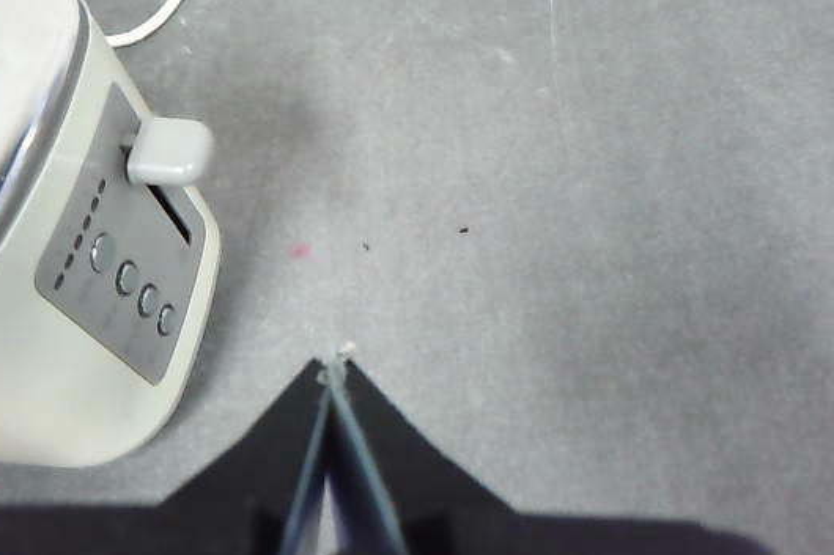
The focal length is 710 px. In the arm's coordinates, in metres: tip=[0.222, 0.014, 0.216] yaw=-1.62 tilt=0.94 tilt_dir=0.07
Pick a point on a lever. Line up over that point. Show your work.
Lever: pixel (170, 151)
Going straight down, the gripper lands at: (413, 548)
Error right in the picture ≈ -0.076 m
Error up in the picture ≈ 0.114 m
Picture right, in the arm's axes = (cos(yaw), sin(yaw)) = (cos(-1.62), sin(-1.62)) = (-0.049, -0.999)
Picture up, in the arm's axes = (-sin(yaw), cos(yaw)) = (0.999, -0.049)
Move = error right × picture right + error up × picture up = -0.076 × (-0.049, -0.999) + 0.114 × (0.999, -0.049) = (0.118, 0.070) m
Goal = tip + move = (0.222, 0.014) + (0.118, 0.070) = (0.340, 0.084) m
Distance to move = √(0.118² + 0.070²) = 0.137 m
Lined up before moving (within 0.02 m)? 0.137 ≥ 0.02, so no
